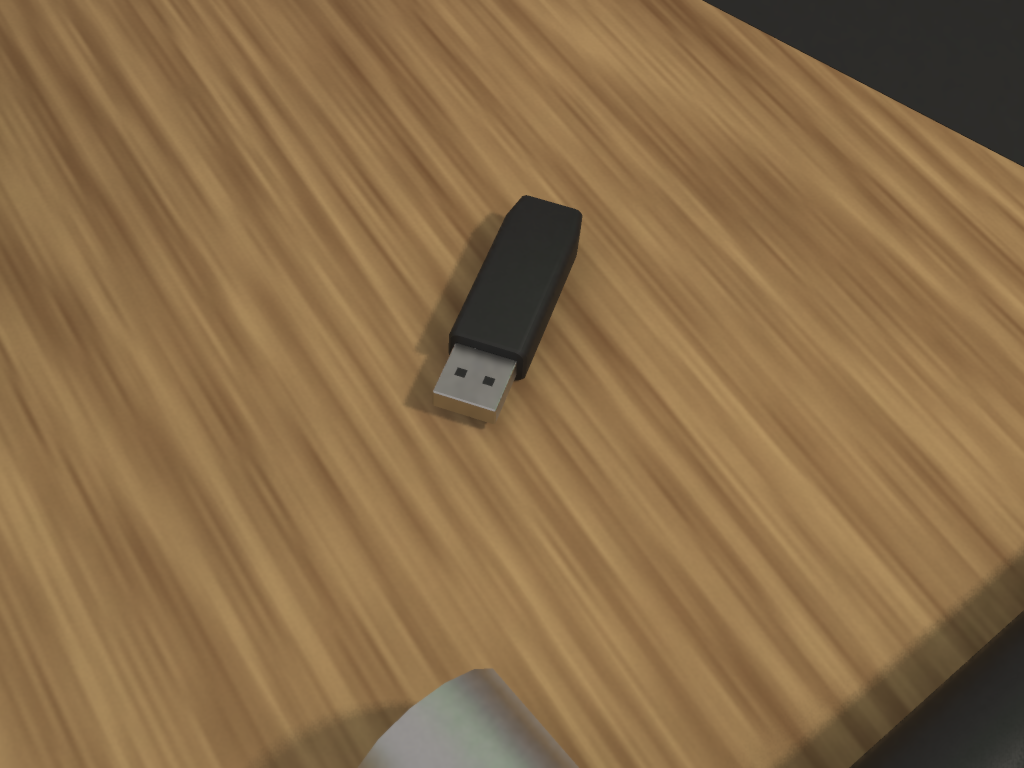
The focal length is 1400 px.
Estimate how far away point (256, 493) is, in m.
0.243
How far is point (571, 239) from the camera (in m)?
0.269
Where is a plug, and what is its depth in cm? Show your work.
Location: (508, 307)
Opposite edges: (469, 292), (546, 324)
Apparent size = √((546 − 469)² + (324 − 292)²) = 83 px
Physical size ≈ 1.6 cm
Depth = focal length × physical size ÷ apparent size = 1400 × 1.6 ÷ 83 = 27.0 cm
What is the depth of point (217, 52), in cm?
30.8
